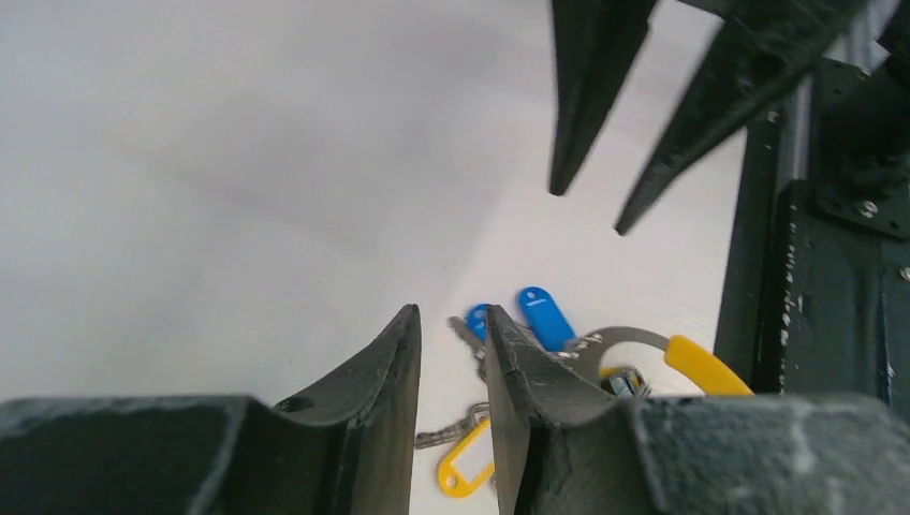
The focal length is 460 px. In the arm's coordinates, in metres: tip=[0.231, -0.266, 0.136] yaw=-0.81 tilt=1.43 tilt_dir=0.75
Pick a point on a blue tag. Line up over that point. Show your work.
Blue tag: at (548, 315)
Going straight down, the gripper lands at: (440, 410)
Error right in the image: about 0.067 m
Error up in the image: about 0.057 m
Image right, in the arm's axes = (cos(yaw), sin(yaw)) = (cos(-0.81), sin(-0.81)) = (0.689, -0.724)
Image up, in the arm's axes = (-sin(yaw), cos(yaw)) = (0.724, 0.689)
Move = error right * image right + error up * image up = 0.067 * (0.689, -0.724) + 0.057 * (0.724, 0.689) = (0.087, -0.009) m
New position = tip + move = (0.231, -0.266) + (0.087, -0.009) = (0.318, -0.275) m
Distance to move = sqrt(0.087^2 + (-0.009)^2) = 0.087 m
Lined up before the move (within 0.02 m)? 0.087 >= 0.02, so no
